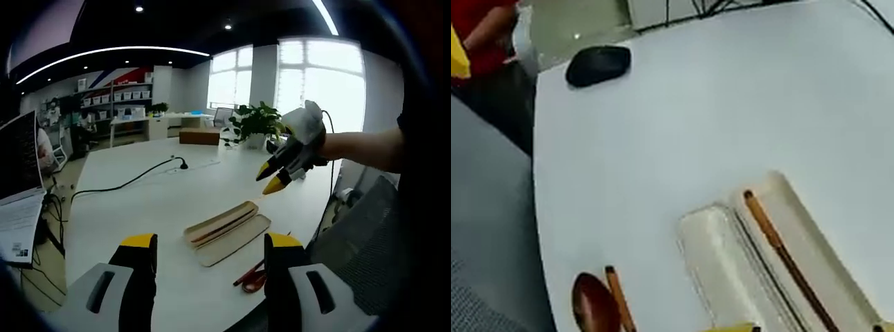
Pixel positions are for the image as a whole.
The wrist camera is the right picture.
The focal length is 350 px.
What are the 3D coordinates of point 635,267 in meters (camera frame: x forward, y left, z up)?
(0.301, 0.036, -0.086)

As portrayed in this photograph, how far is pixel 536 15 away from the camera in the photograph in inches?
110.61

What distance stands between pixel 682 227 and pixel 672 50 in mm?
293

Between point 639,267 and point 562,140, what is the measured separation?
0.661 feet

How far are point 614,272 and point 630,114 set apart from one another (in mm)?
200

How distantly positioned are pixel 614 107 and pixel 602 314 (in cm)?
25.8

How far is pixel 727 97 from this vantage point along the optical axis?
1.368ft

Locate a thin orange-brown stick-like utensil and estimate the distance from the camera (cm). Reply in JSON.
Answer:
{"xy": [629, 324], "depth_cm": 26.7}

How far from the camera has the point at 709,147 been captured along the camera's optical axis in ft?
1.218

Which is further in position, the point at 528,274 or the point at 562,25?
the point at 562,25

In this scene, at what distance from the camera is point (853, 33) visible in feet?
1.563

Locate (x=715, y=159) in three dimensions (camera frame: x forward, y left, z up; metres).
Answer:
(0.360, -0.044, 0.007)

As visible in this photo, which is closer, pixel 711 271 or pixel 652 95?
pixel 711 271

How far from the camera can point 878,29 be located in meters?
0.481

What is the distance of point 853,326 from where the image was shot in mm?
219

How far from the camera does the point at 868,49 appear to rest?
446 millimetres

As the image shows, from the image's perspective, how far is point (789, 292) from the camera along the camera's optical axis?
0.254 m
